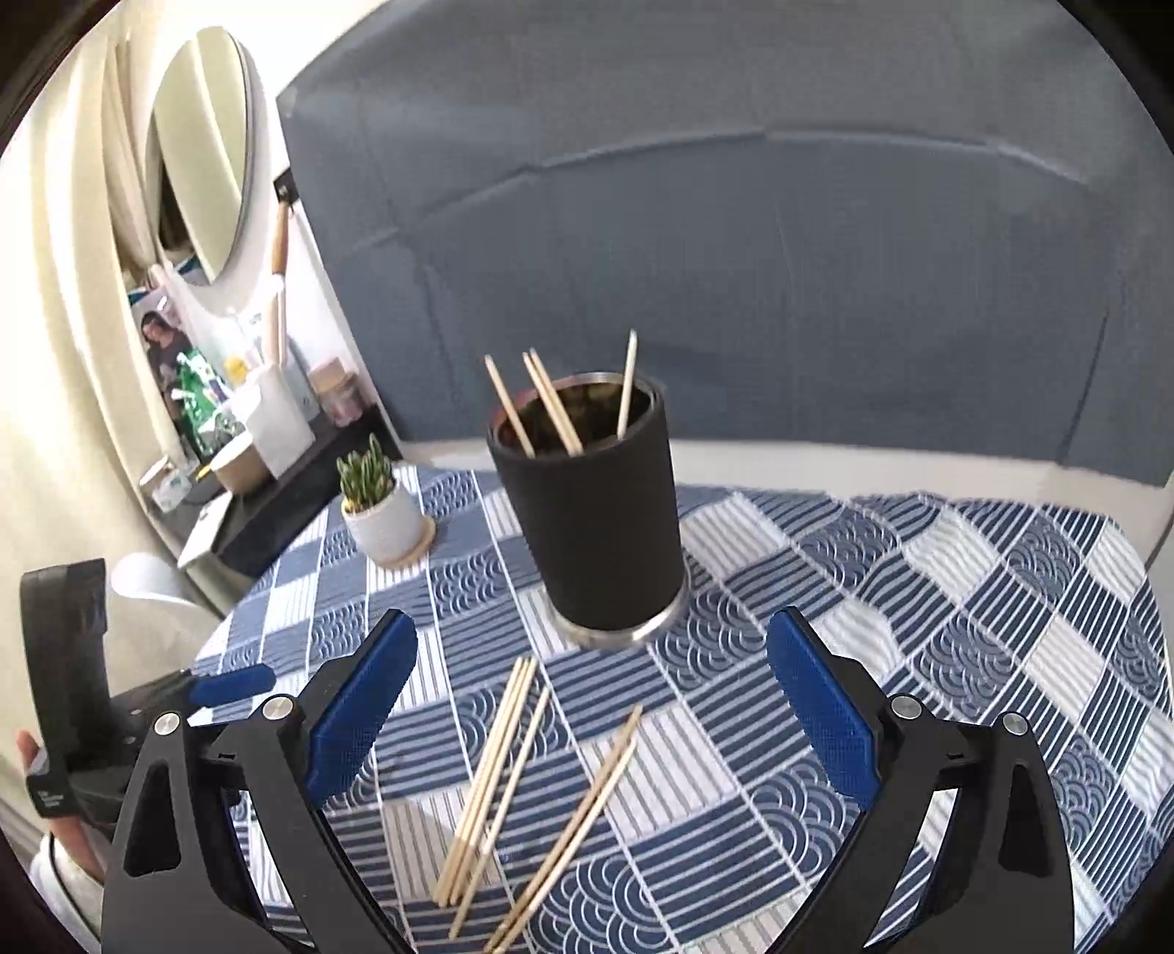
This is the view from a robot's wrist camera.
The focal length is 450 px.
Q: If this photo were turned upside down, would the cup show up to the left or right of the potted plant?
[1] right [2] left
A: [2]
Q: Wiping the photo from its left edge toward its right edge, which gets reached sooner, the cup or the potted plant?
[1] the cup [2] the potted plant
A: [2]
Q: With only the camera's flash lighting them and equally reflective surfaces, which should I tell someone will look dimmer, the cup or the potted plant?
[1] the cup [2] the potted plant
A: [2]
